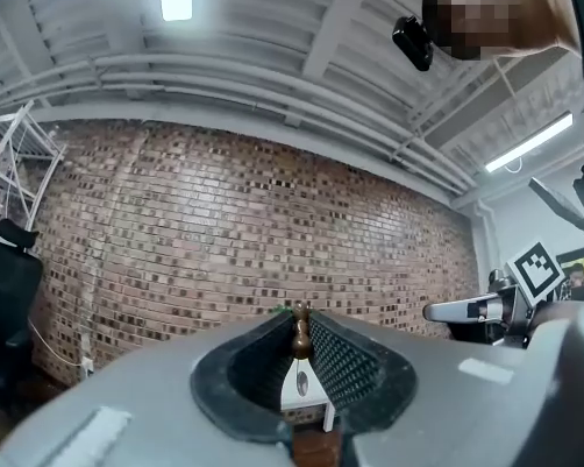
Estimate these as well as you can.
In this picture, how far from the camera is the spoon? Use meters. Round it.
about 0.1 meters
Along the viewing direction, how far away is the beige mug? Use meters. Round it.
can't see any beige mug
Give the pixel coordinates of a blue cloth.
not in the image
